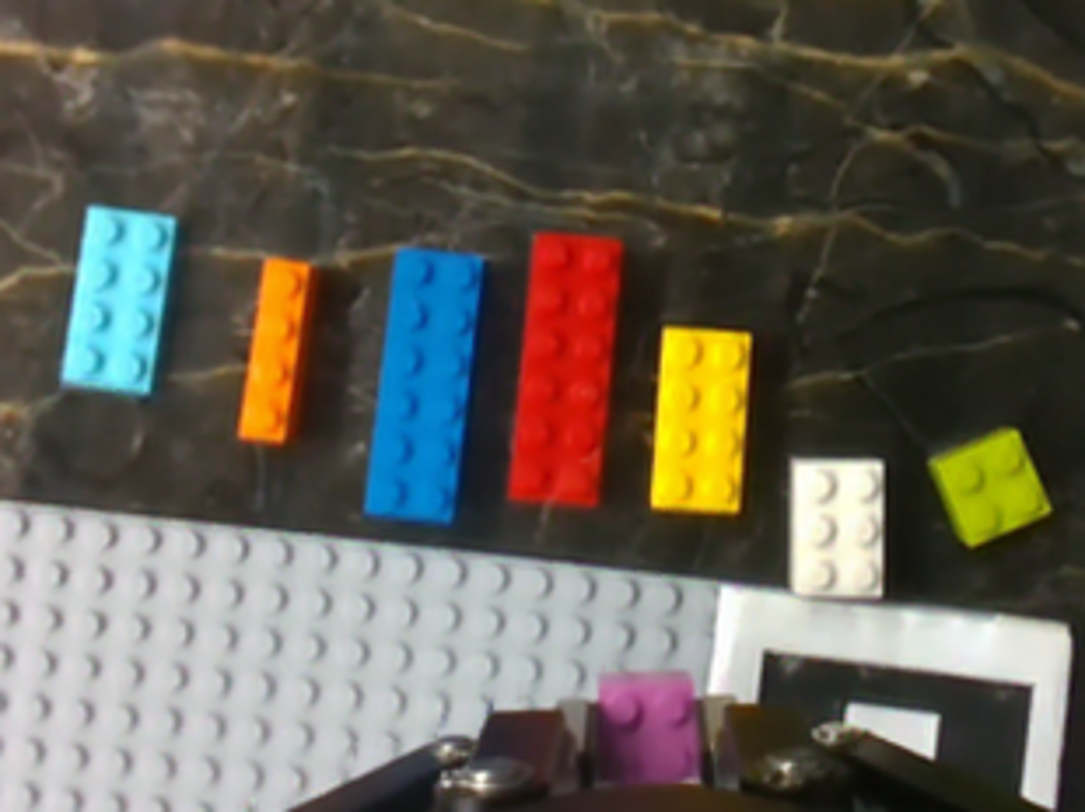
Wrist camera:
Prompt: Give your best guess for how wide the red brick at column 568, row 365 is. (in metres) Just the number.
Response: 0.016

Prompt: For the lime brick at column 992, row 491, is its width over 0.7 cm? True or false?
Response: True.

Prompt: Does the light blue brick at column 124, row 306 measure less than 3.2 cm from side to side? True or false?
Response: True.

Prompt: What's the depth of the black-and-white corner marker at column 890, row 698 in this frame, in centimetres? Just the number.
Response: 28.9

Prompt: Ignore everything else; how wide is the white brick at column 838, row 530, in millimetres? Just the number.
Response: 16

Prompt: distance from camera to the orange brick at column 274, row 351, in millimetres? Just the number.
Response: 284

